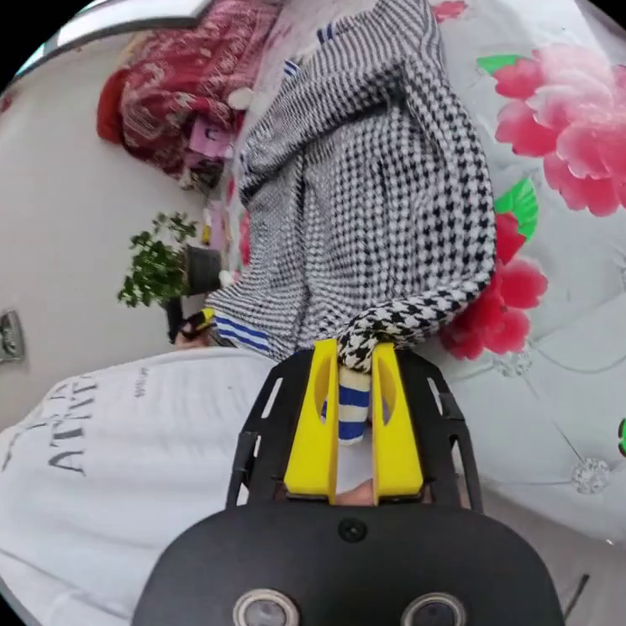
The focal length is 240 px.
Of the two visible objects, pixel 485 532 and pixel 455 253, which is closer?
pixel 485 532

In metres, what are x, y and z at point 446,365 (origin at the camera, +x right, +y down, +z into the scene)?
(0.116, 0.043, 0.180)

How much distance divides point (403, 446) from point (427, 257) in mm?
181

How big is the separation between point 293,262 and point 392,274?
202 millimetres

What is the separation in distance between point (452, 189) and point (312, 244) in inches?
8.69

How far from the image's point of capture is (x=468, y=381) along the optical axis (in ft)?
0.535

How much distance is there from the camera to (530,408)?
0.402 feet

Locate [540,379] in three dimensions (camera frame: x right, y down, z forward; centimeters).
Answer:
(17.1, 4.4, 12.0)

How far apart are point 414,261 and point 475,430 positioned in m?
0.163

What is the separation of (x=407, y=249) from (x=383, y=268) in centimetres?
3.4

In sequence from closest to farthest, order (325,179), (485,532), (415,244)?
(485,532) < (415,244) < (325,179)

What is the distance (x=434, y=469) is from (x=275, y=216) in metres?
0.482

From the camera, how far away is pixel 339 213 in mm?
283

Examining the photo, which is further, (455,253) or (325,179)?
(325,179)

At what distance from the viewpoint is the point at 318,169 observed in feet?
1.098

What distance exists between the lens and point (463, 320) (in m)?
0.170

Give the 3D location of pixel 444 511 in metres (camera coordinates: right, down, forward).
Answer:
(0.030, 0.045, 0.036)

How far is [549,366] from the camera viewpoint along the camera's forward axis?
0.116 meters

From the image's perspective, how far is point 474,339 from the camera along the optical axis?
0.163 metres

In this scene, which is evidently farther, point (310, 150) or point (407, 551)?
point (310, 150)

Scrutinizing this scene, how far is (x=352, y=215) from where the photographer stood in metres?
0.269

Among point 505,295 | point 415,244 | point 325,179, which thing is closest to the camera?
point 505,295

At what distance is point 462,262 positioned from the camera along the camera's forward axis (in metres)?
0.168
